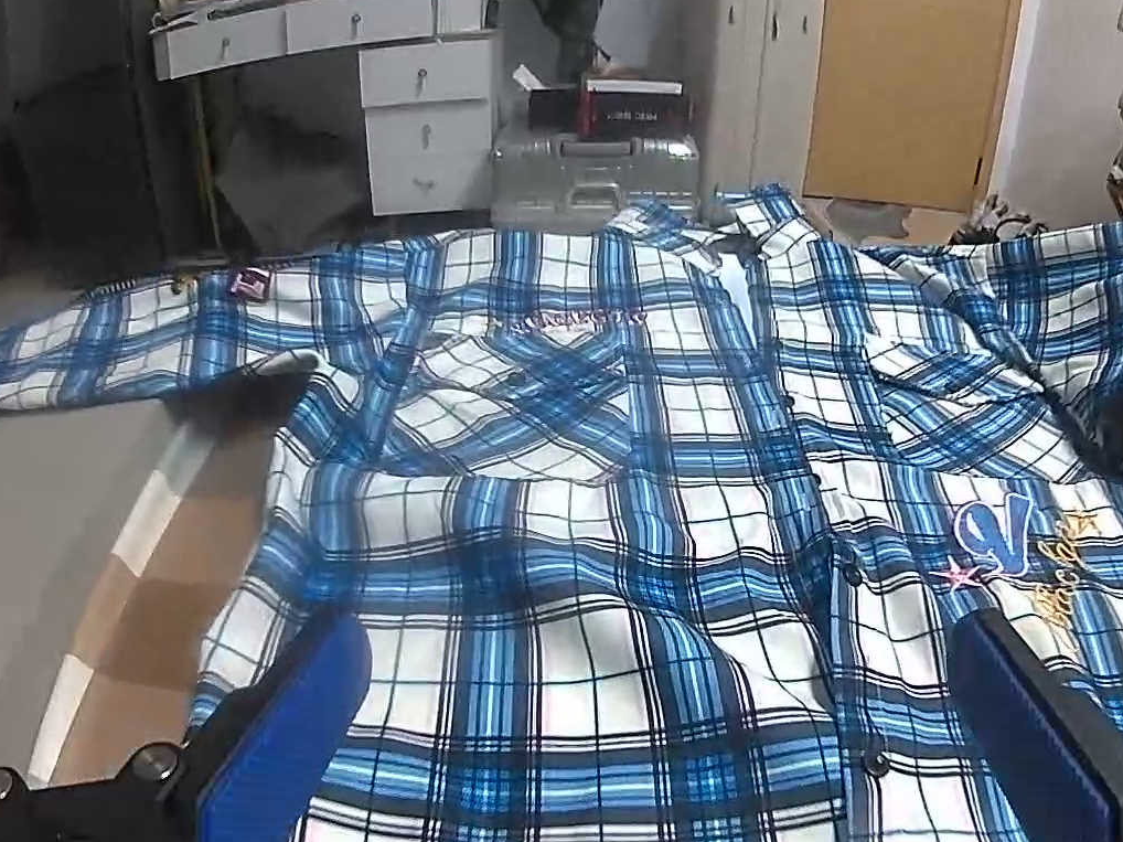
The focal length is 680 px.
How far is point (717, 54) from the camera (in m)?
1.48
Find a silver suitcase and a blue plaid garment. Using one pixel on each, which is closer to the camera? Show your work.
Silver suitcase: pixel (555, 180), depth ≈ 144.7 cm
Blue plaid garment: pixel (659, 818), depth ≈ 20.4 cm
Compare the depths: 20.4 < 144.7
Answer: blue plaid garment
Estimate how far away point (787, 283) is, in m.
0.57
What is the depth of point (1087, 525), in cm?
33.9
